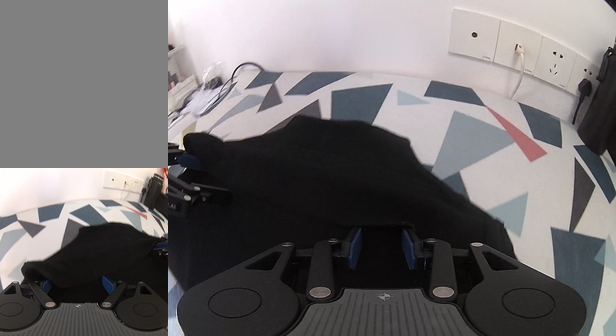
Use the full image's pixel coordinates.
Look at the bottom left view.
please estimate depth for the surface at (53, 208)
318 mm
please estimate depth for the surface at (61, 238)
227 mm
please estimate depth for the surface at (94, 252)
187 mm
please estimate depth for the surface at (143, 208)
421 mm
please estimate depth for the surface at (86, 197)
375 mm
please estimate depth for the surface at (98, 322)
44 mm
